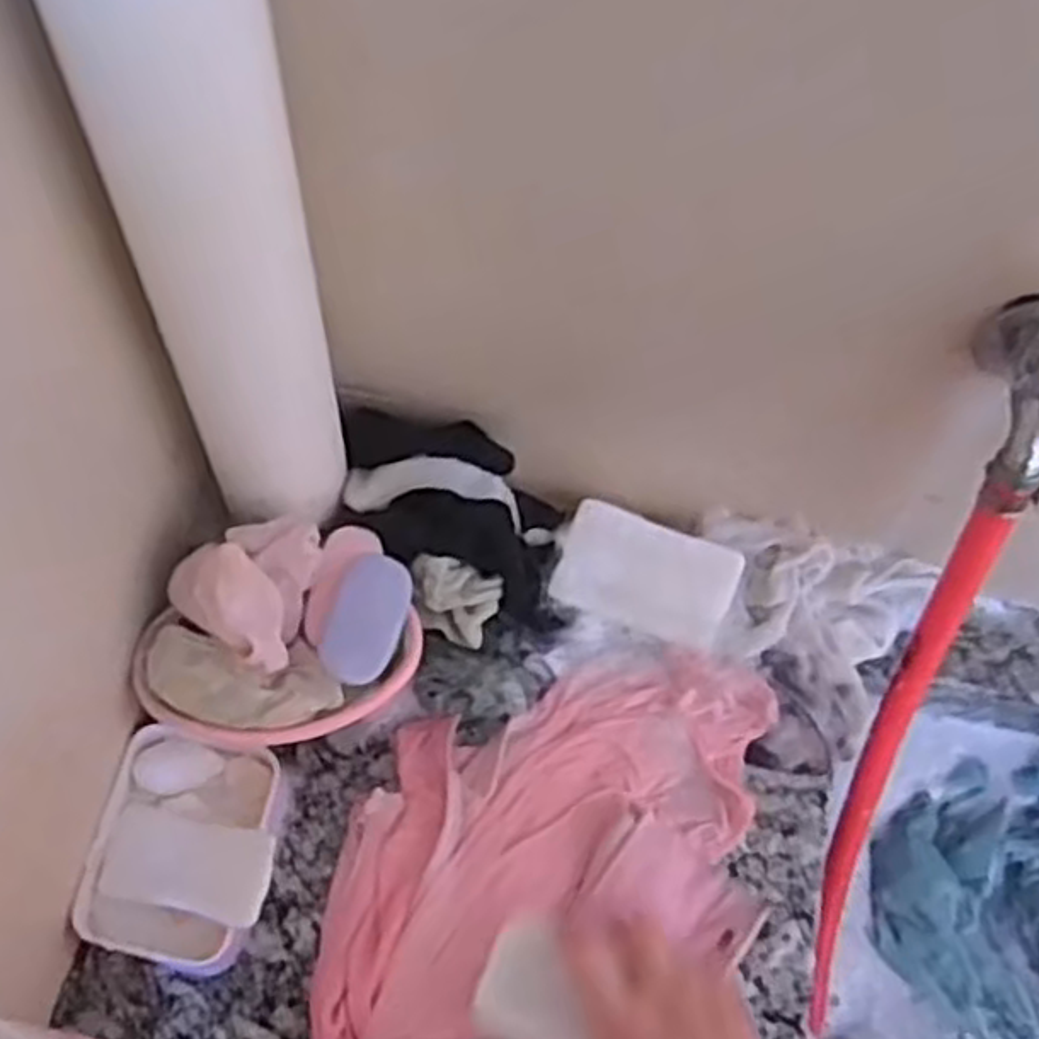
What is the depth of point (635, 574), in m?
0.65
